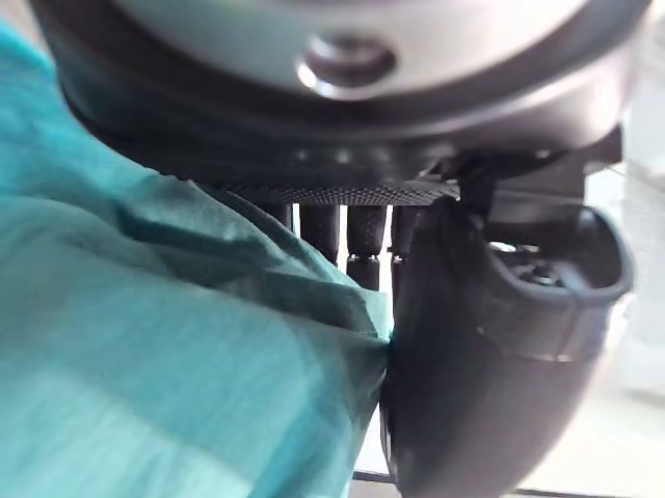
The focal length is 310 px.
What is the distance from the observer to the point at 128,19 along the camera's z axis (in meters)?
0.037

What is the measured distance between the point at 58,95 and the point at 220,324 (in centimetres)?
8.2

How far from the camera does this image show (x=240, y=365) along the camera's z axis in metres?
0.067

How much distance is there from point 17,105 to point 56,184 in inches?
1.24

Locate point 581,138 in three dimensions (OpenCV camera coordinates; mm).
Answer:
(35, -19, 46)

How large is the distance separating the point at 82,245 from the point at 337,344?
0.059 meters

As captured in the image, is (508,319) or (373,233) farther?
(373,233)

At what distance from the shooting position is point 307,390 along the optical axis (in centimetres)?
6.8

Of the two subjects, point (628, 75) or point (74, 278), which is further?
point (74, 278)

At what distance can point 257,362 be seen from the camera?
68 mm

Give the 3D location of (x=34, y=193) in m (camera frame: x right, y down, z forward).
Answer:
(-0.070, -0.016, 0.069)

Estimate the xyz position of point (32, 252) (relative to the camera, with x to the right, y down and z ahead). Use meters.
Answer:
(-0.061, -0.002, 0.060)

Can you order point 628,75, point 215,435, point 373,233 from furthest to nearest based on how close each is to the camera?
point 373,233 > point 215,435 > point 628,75

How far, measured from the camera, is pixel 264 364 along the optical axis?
68 mm

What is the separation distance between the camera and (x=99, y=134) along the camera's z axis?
5.1 centimetres

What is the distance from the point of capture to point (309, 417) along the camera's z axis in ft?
0.218

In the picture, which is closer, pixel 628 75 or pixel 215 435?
pixel 628 75

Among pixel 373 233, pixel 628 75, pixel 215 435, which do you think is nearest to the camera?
pixel 628 75

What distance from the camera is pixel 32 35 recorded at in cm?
9.2

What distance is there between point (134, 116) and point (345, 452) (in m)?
0.073

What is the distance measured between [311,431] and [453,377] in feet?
0.107

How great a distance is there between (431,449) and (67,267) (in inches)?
3.18

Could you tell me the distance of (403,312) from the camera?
0.216 feet
